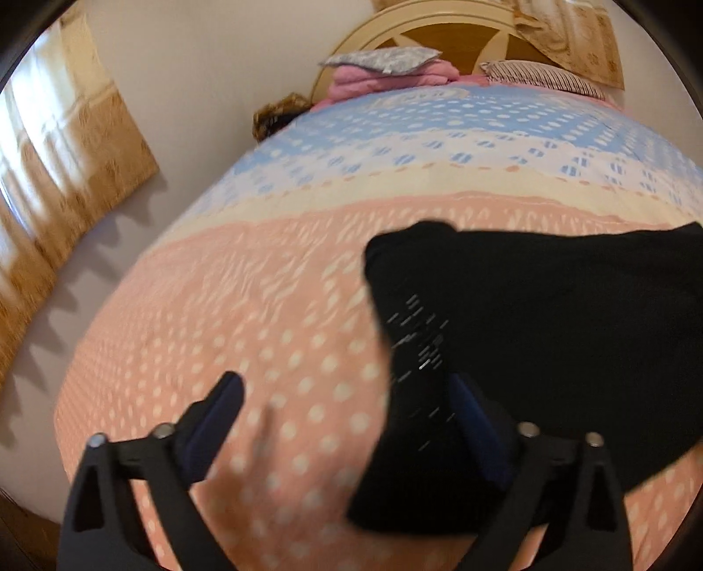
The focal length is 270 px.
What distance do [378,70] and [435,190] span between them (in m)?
1.042

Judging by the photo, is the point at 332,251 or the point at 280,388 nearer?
the point at 280,388

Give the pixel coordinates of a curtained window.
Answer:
(53, 176)

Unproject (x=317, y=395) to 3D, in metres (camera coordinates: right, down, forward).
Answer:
(-0.014, 0.052, 0.140)

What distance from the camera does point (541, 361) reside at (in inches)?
3.80

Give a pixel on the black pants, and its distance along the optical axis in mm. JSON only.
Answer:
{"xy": [549, 334], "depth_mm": 103}

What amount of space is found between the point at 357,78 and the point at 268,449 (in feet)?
4.300

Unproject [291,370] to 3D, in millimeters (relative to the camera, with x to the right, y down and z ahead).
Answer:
(-31, 42, 155)

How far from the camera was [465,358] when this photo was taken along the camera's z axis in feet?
0.380

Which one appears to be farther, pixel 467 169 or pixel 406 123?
pixel 406 123

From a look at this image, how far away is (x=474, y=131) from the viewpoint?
12.85 inches

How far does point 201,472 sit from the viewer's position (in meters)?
0.063

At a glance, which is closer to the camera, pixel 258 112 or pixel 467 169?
pixel 467 169

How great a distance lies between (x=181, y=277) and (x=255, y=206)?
139 mm

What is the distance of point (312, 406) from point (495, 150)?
35.3 centimetres

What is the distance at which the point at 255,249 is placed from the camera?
262 mm

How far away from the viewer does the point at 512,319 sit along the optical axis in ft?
0.386

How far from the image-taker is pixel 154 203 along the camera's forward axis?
3.511ft

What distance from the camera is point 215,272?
10.10 inches
